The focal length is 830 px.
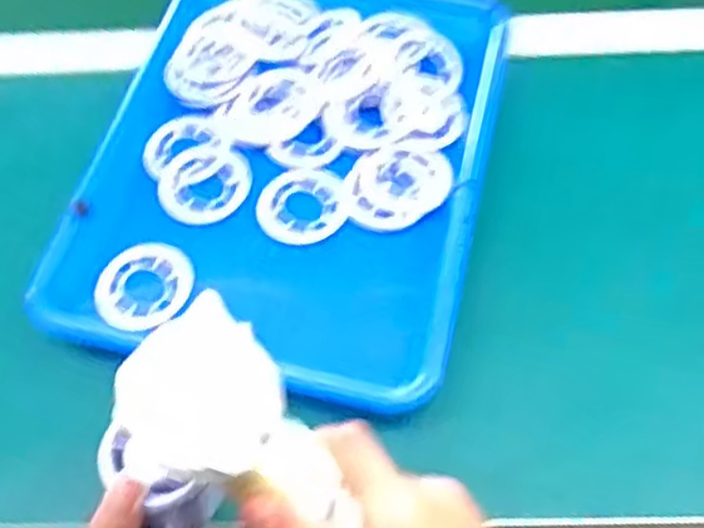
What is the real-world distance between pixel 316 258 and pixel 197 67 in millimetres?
176

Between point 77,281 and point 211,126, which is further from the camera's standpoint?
point 211,126

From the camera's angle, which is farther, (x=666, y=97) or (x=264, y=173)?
(x=666, y=97)

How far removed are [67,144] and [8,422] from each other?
8.02 inches

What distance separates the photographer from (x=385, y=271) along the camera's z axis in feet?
1.743

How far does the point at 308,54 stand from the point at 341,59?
0.028m

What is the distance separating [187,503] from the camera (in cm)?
40.7

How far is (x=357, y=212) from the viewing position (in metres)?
0.544

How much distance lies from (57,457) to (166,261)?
0.158 m

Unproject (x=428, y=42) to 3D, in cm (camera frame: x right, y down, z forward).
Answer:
(5.6, -16.2, 61.2)

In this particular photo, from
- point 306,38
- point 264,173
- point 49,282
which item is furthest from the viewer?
point 306,38

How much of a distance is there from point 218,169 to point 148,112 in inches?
2.87

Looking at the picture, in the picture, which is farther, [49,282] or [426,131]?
[426,131]

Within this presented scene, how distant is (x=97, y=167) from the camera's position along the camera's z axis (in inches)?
21.52

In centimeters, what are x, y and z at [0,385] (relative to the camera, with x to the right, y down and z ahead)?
(-23.6, 8.2, 54.5)

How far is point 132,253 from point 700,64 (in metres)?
0.429

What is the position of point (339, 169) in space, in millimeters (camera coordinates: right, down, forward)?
(-9, -64, 564)

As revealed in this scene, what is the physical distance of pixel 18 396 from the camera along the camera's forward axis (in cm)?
54.9

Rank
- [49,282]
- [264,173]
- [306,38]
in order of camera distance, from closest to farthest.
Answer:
[49,282] < [264,173] < [306,38]

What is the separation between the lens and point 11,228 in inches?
22.59

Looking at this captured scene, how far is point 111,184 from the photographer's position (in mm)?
547

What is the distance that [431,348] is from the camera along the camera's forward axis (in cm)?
48.0

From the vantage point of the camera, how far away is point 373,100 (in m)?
0.577
